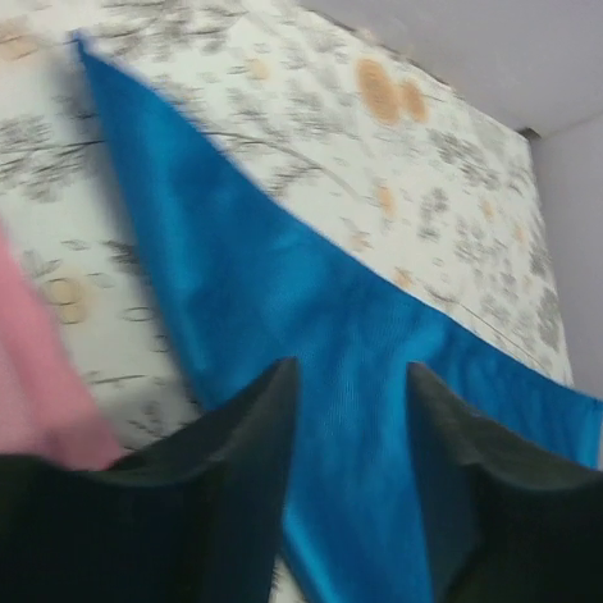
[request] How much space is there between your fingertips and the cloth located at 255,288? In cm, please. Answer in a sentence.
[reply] The cloth located at 255,288 is located 5.8 cm from the end effector's fingertips.
